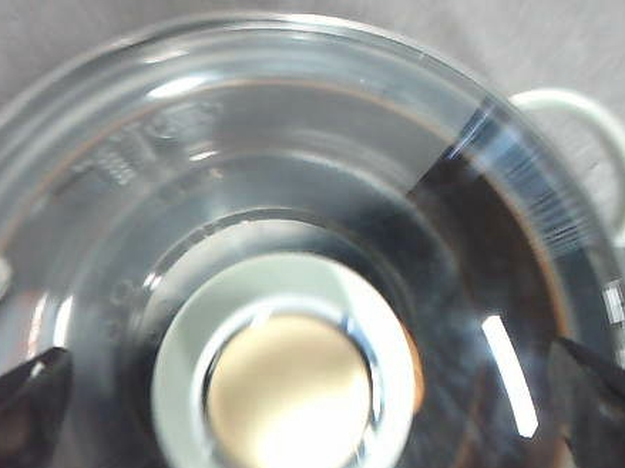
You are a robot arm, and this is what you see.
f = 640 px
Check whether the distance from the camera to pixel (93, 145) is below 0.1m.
no

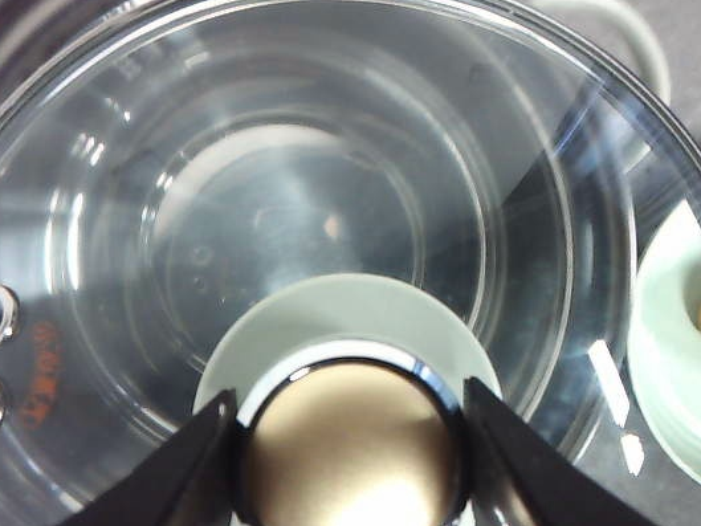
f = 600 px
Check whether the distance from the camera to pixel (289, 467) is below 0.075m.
no

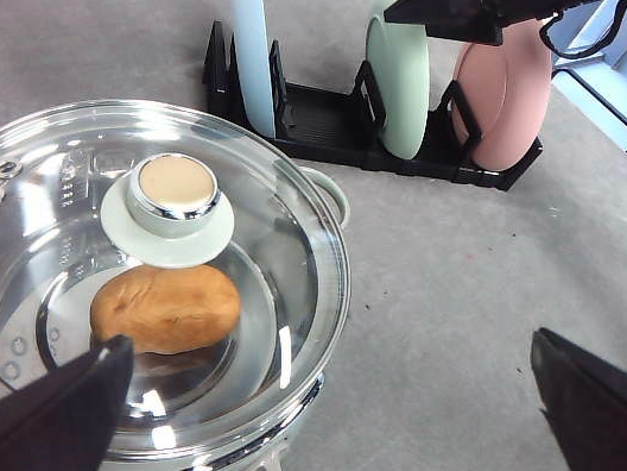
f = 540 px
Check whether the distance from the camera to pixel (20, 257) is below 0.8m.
yes

